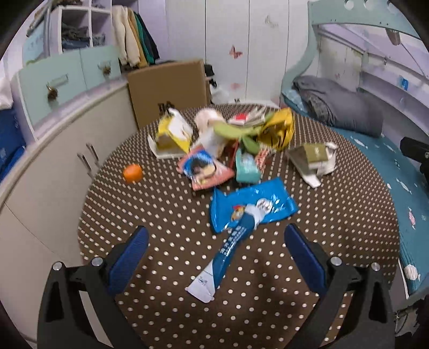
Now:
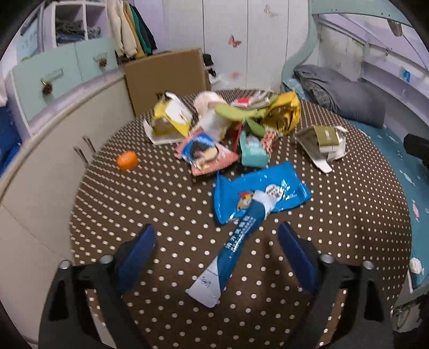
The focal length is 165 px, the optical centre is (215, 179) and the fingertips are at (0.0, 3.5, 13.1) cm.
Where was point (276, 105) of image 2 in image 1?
[270, 123]
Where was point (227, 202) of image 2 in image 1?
[222, 214]
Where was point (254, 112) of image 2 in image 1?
[250, 130]
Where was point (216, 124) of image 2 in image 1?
[215, 142]
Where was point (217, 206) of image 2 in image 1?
[214, 217]
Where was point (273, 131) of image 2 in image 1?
[267, 149]
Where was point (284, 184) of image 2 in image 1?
[274, 198]
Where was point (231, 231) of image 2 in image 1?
[225, 238]
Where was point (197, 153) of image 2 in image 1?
[197, 169]
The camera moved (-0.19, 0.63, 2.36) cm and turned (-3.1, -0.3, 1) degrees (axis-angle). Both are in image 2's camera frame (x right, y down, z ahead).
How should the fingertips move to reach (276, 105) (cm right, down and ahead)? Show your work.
Same point in image 1: (270, 123)
Lens distortion: too large to triangulate
Depth by eye ≈ 22.6 cm
Right of the camera ≈ 9.4 cm
Down from the camera ≈ -11.5 cm
Offset = (right, down, depth) - fingertips = (9.4, -11.5, 22.6) - (0.0, 3.5, 13.1) = (9.4, -15.0, 9.5) cm
Is that point where the fingertips would close? no
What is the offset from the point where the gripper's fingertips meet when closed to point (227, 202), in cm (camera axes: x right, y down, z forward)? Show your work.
Same point in image 1: (222, 214)
Lens distortion: small
Corrected for the turn = (222, 214) rotated by (3.1, 0.3, -1) degrees = (223, 205)
Disparity in x = 223 - 227 = -4 px, too small to triangulate
Depth by eye ≈ 15.1 cm
Right of the camera = (x - centre x) · depth / focal length = (227 - 215) · 15.1 / 165 = 1.1 cm
Down from the camera = (y - centre y) · depth / focal length = (202 - 179) · 15.1 / 165 = 2.1 cm
Offset = (right, down, depth) - fingertips = (1.1, 2.1, 15.1) - (0.0, 3.5, 13.1) = (1.1, -1.4, 2.0) cm
Is that point where the fingertips would close? no
